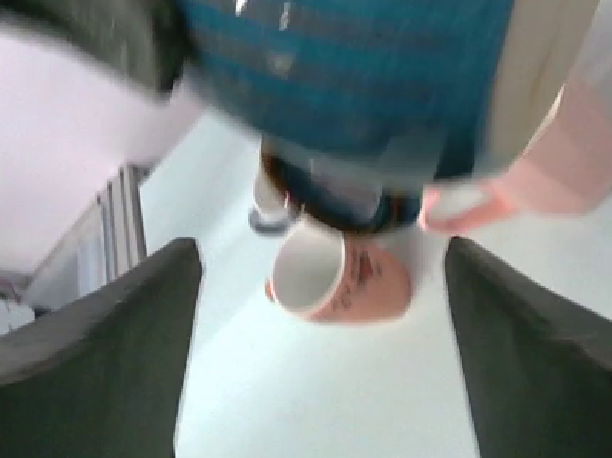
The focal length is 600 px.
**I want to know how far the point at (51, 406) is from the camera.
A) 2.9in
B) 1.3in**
A

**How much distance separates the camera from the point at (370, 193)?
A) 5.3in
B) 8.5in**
A

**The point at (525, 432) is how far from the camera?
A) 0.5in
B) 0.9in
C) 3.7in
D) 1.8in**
C

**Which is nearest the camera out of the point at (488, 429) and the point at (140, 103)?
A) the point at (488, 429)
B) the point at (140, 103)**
A

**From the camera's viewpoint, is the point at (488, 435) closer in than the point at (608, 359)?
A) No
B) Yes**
A

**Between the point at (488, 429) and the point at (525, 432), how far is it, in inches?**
0.9in

